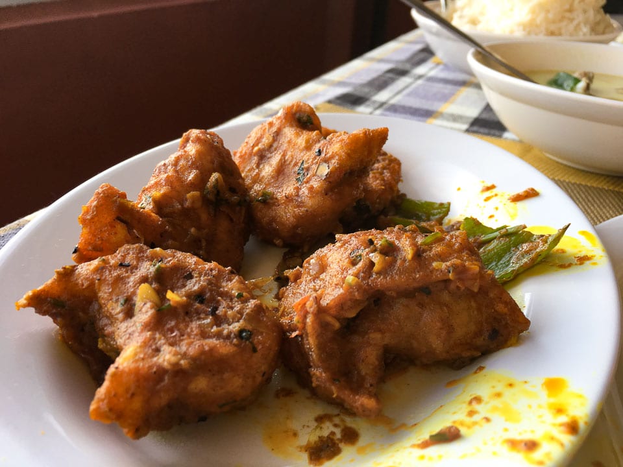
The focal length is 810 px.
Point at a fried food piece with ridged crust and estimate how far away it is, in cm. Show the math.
Pixel: (162, 335)
Edges: (28, 292), (273, 370)
Apparent span = sqrt((273 - 28)^2 + (370 - 292)^2) = 257 px
Real span ≈ 7.8 cm
Distance = focal length * real span / apparent span = 810 * 7.8 / 257 = 24.6 cm
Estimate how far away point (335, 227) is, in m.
0.324
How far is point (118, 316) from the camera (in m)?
0.247
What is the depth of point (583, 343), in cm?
24.5
